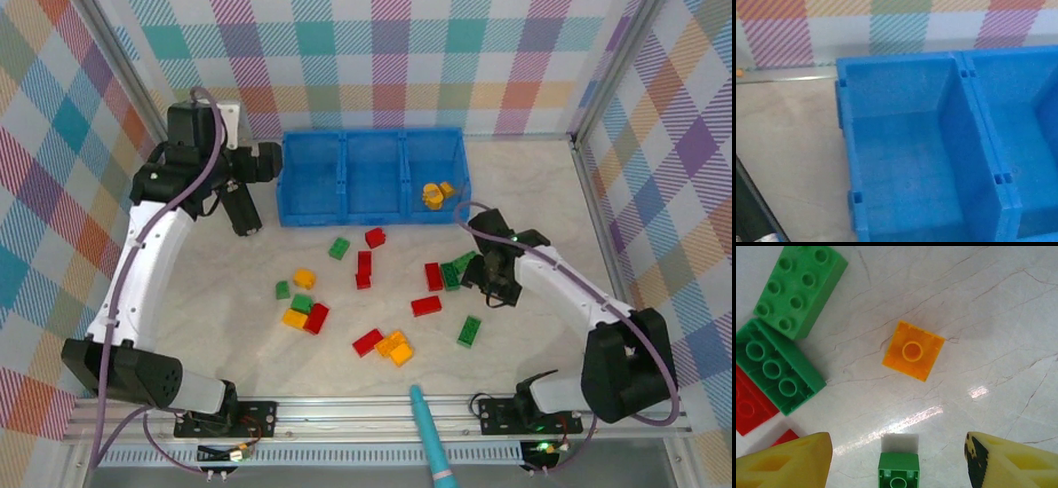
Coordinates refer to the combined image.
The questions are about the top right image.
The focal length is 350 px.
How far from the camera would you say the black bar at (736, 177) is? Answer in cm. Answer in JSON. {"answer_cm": 21.9}
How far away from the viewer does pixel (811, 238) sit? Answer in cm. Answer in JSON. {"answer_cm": 40.4}
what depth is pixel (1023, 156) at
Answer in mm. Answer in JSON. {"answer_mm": 491}
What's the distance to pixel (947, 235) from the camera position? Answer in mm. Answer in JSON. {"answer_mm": 420}
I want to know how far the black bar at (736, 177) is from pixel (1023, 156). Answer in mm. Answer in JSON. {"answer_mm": 393}
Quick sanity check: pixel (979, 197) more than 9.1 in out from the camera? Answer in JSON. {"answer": true}
